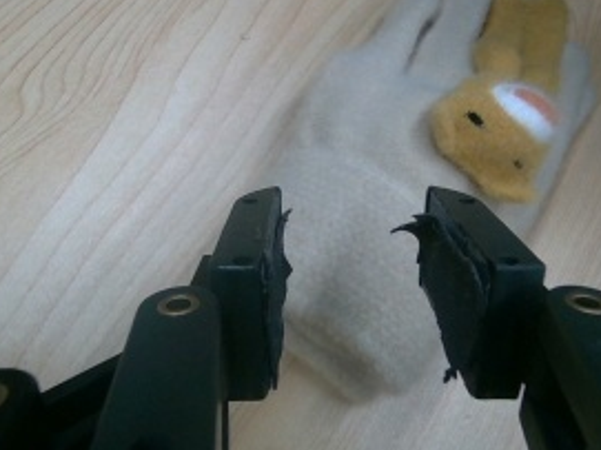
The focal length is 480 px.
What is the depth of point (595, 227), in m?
0.206
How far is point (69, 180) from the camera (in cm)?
17.8
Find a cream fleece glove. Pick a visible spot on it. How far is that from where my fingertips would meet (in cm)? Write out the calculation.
Where the fingertips would meet: at (343, 216), depth ≈ 10.8 cm
Cream fleece glove: at (358, 165), depth ≈ 15.4 cm
Ahead = object depth - fingertip depth = 15.4 - 10.8 = 4.6 cm
Right of the fingertips ≈ 0.7 cm
Down from the fingertips ≈ -1.8 cm
Total distance = √(ahead² + right² + down²) = √(4.6² + 0.7² + (-1.8)²) = 5.0 cm
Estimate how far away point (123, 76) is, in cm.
19.8
